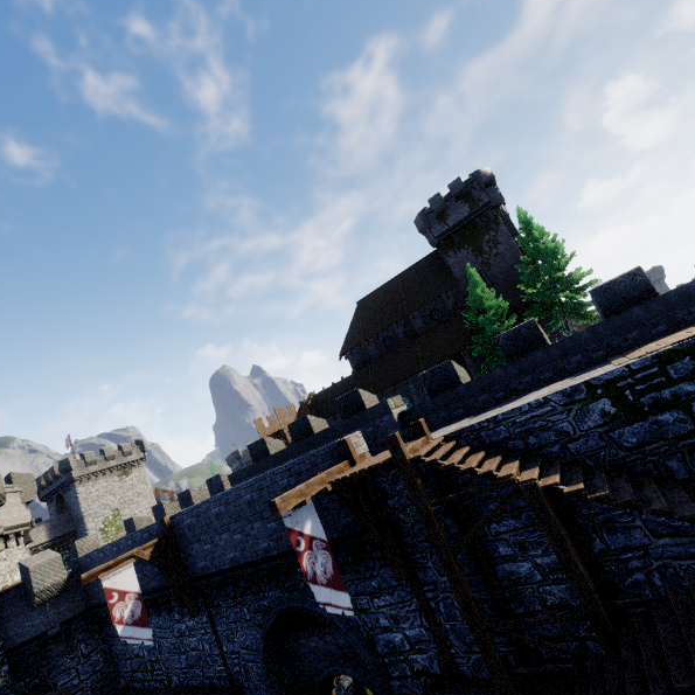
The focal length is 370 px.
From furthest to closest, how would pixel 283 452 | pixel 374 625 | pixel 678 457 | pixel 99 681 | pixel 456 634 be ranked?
pixel 99 681 → pixel 283 452 → pixel 374 625 → pixel 456 634 → pixel 678 457

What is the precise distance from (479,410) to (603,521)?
5.04m

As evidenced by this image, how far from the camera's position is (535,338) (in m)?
12.1

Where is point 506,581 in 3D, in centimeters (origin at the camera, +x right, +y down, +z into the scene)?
(392, 577, 916)

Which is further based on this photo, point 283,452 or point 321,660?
point 283,452

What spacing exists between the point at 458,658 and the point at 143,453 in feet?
196

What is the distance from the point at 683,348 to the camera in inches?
293

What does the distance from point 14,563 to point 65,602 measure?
7.57m

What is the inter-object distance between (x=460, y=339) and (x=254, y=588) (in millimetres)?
26597

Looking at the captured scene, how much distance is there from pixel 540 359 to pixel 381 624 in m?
9.40

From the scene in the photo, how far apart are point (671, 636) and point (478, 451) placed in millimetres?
4254

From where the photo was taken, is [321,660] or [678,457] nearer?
[678,457]

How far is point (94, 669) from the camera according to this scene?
18.4 metres

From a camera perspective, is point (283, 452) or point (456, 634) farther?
point (283, 452)

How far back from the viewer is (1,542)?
21.8 metres

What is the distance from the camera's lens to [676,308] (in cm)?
1017

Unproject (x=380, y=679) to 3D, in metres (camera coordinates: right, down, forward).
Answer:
(0.97, 9.81, 10.82)

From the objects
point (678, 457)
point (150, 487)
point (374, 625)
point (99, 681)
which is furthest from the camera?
point (150, 487)

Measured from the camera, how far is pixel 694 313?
394 inches

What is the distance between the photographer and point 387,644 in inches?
429

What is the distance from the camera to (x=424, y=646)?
1031 cm

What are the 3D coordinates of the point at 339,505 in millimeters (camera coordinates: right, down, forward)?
(-245, 4726, 11065)

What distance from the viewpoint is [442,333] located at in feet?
118
